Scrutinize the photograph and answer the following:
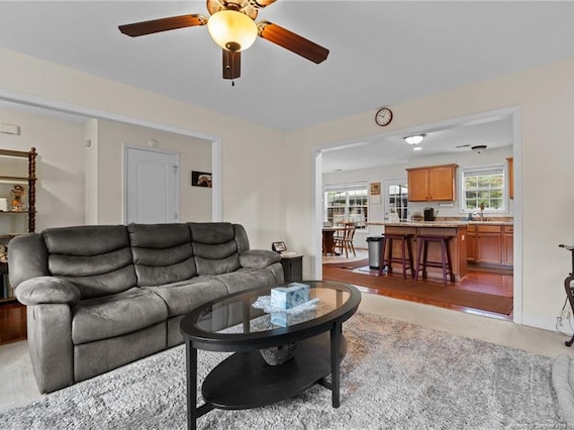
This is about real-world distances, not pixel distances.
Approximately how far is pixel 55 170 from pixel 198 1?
13.1ft

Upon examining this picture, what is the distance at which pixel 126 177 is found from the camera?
15.5 ft

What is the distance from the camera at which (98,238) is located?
269 centimetres

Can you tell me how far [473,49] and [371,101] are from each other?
1.31 m

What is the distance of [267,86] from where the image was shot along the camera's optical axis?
3343 mm

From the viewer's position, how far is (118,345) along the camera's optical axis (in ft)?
6.92

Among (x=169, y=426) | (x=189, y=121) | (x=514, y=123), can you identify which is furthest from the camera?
(x=189, y=121)

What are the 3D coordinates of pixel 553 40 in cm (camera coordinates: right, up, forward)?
(219, 143, 241)

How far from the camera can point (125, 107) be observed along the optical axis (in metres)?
3.35

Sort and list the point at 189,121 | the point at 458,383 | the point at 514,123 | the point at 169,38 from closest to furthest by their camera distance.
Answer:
1. the point at 458,383
2. the point at 169,38
3. the point at 514,123
4. the point at 189,121

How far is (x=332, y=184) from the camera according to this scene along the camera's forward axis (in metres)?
9.78

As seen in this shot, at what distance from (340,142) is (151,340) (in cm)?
345

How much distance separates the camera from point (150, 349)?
89.5 inches

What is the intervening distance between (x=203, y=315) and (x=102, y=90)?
2.78 metres

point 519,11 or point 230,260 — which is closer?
point 519,11

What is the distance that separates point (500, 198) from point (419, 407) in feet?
20.8

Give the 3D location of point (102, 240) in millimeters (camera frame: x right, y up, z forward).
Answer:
(-1631, -228, 2709)

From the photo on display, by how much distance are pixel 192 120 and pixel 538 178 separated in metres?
3.91

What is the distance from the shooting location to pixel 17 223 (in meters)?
4.31

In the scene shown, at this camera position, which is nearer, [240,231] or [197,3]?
[197,3]

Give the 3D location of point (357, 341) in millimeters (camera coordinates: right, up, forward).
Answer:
(583, -1047, 2465)

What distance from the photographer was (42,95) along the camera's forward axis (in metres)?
2.85

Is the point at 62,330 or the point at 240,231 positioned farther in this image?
the point at 240,231
